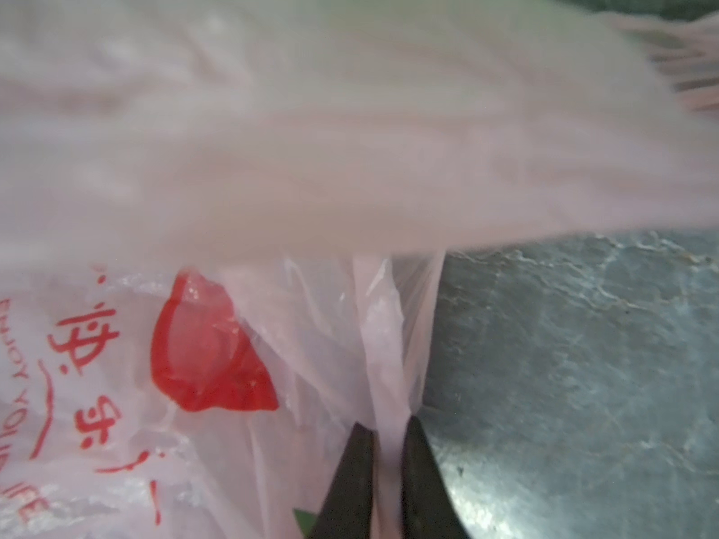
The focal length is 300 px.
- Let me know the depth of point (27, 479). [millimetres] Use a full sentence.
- The distance between the lens and point (27, 479) is 101 millimetres.
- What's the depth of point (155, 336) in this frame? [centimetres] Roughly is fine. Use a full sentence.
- From where the picture was taken, point (155, 336) is about 10 centimetres away.
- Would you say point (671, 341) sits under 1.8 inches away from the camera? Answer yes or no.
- No
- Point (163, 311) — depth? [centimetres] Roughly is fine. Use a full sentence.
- Point (163, 311) lies at roughly 10 centimetres from the camera.
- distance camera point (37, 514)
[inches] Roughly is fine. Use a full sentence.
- Point (37, 514) has a depth from the camera of 4 inches.
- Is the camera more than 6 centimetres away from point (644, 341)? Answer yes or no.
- Yes
